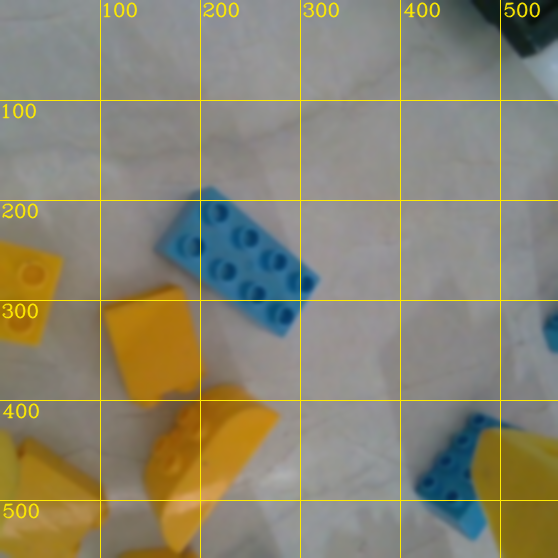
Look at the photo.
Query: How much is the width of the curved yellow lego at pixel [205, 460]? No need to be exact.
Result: 33 mm
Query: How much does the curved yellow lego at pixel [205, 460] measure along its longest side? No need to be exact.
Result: 55 mm
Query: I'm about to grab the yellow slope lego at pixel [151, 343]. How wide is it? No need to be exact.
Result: 31 mm
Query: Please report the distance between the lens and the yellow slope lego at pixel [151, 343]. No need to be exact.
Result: 174 mm
